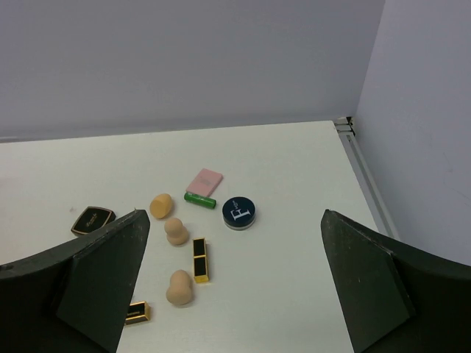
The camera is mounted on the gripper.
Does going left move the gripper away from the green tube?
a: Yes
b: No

b

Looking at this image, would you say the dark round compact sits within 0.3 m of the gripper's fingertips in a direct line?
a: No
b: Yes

a

